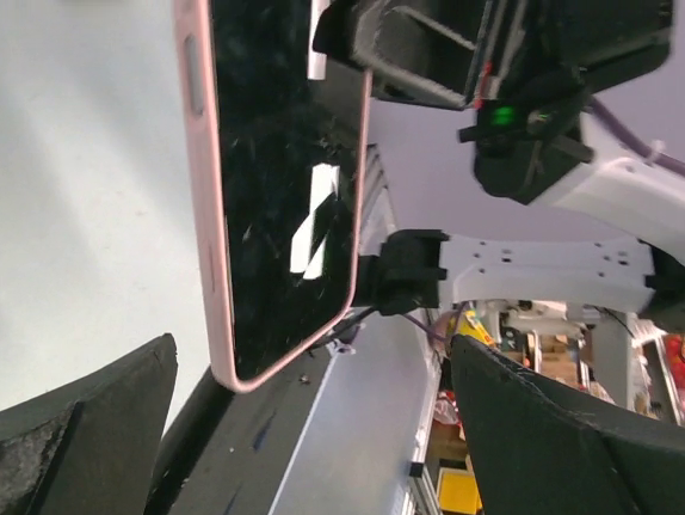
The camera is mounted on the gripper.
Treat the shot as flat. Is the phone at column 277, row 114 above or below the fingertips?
above
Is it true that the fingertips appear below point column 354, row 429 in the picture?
no
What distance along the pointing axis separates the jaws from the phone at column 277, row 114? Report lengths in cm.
5.1cm
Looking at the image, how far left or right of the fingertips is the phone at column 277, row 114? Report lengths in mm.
10mm left
